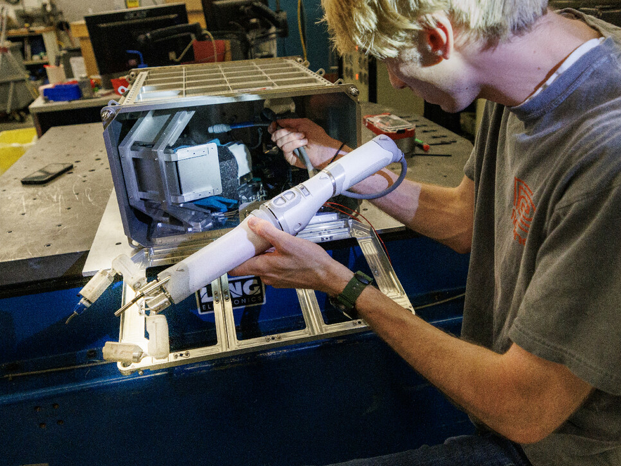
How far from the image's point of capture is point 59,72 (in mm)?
2512

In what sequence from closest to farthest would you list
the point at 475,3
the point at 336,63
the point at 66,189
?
the point at 475,3 < the point at 66,189 < the point at 336,63

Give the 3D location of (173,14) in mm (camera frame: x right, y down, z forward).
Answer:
(-666, -1065, 2240)

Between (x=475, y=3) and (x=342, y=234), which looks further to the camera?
(x=342, y=234)

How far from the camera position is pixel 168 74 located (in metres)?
1.28

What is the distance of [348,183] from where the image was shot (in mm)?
857

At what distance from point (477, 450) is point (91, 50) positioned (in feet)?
10.1

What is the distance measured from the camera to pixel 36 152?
163 centimetres

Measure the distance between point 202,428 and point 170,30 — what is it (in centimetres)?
168

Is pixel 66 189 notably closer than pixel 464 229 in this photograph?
No

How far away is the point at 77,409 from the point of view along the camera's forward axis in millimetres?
994

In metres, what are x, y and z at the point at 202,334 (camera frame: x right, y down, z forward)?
(-0.26, 0.24, 1.10)

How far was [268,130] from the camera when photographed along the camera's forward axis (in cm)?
107

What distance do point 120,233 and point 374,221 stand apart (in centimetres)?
60

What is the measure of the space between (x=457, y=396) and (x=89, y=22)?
7.44 feet

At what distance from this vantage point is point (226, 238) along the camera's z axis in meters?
0.77

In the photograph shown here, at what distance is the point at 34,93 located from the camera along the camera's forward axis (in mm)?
4948

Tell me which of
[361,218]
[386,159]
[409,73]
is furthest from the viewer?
[361,218]

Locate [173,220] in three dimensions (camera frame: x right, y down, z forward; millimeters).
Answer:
(-307, -27, 1031)

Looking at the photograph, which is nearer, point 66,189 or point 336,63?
point 66,189

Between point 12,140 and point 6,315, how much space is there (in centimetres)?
212

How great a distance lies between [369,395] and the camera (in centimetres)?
116

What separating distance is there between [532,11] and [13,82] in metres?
5.61
